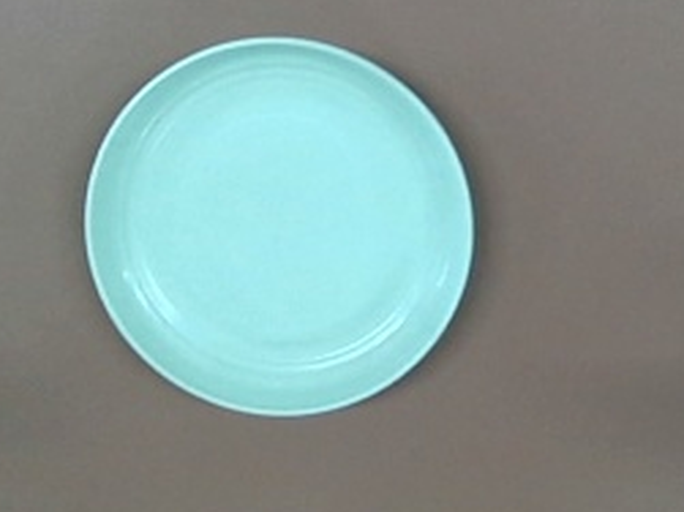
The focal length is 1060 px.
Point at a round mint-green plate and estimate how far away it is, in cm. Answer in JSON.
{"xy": [279, 200], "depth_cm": 55.3}
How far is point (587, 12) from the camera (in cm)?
53.6
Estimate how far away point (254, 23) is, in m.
0.544
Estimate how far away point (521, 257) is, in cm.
56.1
